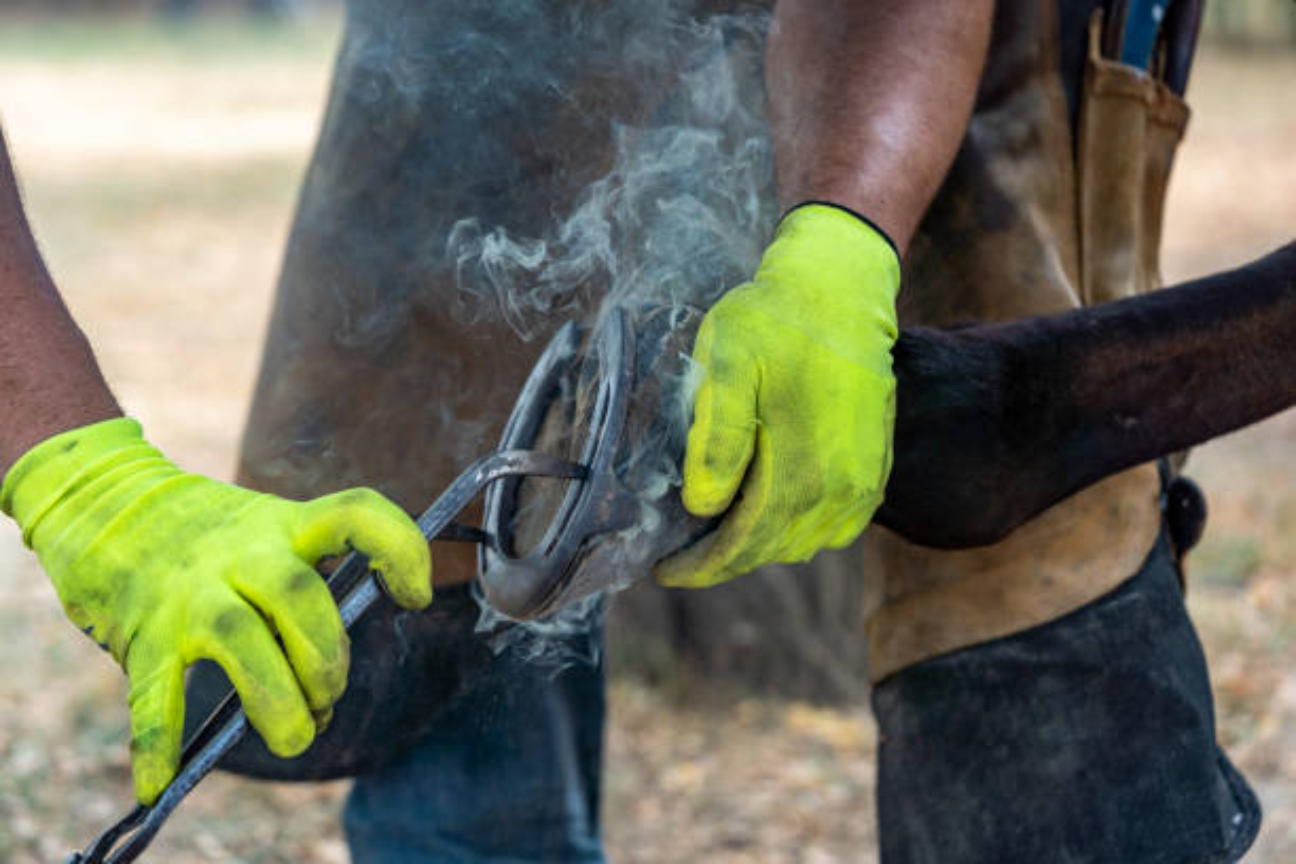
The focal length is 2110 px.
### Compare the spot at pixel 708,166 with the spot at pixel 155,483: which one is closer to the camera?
Looks like the spot at pixel 155,483.

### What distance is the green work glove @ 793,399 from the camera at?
Its depth is about 107.6 centimetres.

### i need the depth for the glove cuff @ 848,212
It's 116.2 centimetres away.

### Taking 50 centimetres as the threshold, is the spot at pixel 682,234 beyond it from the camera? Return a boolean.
True

